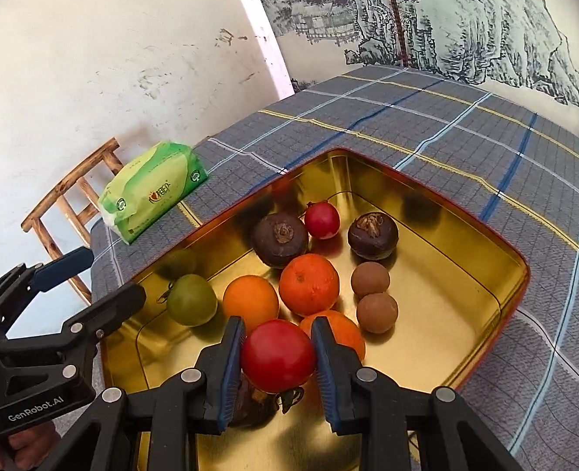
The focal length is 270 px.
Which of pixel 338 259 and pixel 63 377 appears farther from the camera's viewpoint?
pixel 338 259

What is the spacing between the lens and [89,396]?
0.075m

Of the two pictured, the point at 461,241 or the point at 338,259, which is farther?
the point at 338,259

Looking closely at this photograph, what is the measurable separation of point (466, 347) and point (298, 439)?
4.50 inches

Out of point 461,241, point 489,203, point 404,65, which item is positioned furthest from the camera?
point 404,65

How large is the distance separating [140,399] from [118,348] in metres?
0.128

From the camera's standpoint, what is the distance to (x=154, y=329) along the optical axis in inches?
7.65

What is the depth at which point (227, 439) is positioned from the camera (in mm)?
126

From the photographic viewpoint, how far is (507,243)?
11.2cm

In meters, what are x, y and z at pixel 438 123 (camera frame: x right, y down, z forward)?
(0.202, -0.155, 0.301)

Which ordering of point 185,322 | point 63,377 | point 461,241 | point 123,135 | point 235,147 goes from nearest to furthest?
1. point 63,377
2. point 461,241
3. point 185,322
4. point 235,147
5. point 123,135

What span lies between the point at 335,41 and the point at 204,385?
2.872ft

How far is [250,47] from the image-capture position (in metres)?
0.839

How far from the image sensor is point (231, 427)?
0.131 m

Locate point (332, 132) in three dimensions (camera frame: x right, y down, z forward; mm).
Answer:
(57, -136, 335)

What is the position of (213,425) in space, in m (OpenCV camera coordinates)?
(-0.020, 0.050, 0.056)

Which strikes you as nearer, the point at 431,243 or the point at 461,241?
the point at 461,241

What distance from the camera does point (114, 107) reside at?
2.208 feet

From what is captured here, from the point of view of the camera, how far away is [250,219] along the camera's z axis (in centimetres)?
20.6

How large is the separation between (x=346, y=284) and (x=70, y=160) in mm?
945

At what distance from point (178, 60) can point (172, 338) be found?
0.918 m

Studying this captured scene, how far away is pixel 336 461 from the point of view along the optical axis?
105mm

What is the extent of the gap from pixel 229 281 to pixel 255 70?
3.212 feet
